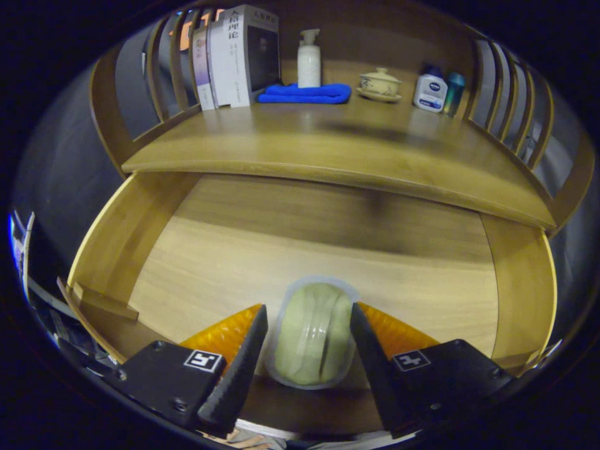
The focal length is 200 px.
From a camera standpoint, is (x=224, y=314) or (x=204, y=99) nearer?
(x=224, y=314)

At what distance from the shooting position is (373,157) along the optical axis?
5.25 inches

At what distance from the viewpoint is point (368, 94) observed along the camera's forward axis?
0.862 feet

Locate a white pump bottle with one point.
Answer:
(309, 59)

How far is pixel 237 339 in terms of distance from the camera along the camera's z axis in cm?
8.8

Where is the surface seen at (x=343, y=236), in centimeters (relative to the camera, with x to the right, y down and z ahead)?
(4.8, 1.5, 22.1)

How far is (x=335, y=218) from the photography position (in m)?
0.240

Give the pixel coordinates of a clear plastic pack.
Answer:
(314, 334)

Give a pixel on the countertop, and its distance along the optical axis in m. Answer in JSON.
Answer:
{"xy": [344, 147], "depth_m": 0.144}

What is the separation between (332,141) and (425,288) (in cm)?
18.9

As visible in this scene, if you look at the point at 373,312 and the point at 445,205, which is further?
the point at 445,205

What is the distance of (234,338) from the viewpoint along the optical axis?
88 millimetres

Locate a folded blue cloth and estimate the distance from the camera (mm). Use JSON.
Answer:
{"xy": [307, 93], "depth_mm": 238}

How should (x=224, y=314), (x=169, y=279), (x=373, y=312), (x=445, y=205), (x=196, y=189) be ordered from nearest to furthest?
(x=373, y=312) → (x=224, y=314) → (x=169, y=279) → (x=445, y=205) → (x=196, y=189)

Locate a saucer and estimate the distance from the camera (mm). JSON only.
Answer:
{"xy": [379, 97], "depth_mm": 259}

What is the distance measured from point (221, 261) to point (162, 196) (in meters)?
0.142

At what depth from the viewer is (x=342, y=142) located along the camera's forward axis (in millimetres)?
149

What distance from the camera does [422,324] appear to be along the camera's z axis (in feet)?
0.480

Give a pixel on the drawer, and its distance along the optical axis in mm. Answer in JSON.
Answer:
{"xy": [338, 250], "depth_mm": 210}

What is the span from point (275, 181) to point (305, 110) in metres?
0.126

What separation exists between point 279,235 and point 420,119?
0.941 ft

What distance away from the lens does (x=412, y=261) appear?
19.3cm

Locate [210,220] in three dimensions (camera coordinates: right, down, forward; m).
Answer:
(-0.119, -0.006, 0.248)
